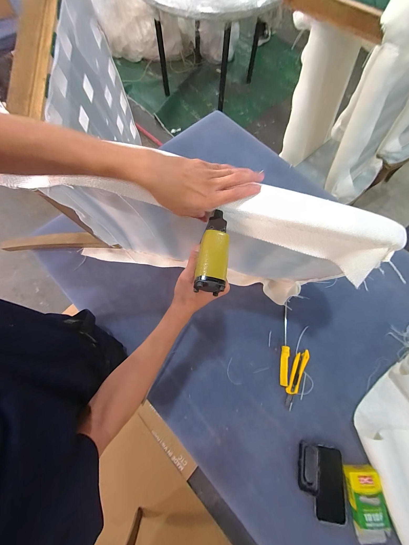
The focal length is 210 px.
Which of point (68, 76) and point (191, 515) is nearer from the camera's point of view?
point (68, 76)

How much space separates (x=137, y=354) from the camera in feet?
1.183

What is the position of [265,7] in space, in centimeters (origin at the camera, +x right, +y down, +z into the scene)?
(40.5, -175.1, 137.4)

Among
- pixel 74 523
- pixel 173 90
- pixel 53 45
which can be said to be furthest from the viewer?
pixel 173 90

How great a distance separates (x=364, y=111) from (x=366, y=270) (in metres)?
0.862

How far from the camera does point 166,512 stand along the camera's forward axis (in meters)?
1.096

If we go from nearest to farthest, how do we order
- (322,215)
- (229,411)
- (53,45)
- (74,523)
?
(74,523), (322,215), (53,45), (229,411)

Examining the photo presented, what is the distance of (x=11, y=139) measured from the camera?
0.774ft

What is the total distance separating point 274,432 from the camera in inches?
23.46

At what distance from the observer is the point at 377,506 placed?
52.0cm

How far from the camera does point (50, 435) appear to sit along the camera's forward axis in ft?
0.774

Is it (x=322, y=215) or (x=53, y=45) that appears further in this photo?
(x=53, y=45)

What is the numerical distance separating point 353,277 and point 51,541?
52.9 cm

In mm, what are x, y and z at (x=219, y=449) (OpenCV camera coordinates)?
(41, 499, 585)

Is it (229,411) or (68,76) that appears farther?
(229,411)

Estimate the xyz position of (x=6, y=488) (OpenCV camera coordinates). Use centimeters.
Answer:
(-16.8, 18.4, 17.7)

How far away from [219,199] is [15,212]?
2.099 metres

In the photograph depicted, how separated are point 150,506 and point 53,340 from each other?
1.374 m

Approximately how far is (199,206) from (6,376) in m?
0.300

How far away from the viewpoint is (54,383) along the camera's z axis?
0.878 feet

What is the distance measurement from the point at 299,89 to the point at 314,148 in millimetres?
348

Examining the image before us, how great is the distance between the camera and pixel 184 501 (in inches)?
43.61

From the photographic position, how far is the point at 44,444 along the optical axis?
0.225 meters
